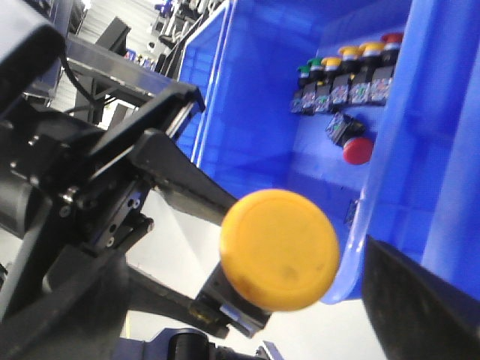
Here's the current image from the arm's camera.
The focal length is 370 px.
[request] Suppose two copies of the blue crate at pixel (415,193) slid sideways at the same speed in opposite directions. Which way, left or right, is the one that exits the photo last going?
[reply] left
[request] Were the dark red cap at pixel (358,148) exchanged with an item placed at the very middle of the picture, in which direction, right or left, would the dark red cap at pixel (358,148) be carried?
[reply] left
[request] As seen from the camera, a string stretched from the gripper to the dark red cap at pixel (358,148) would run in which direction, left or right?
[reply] right
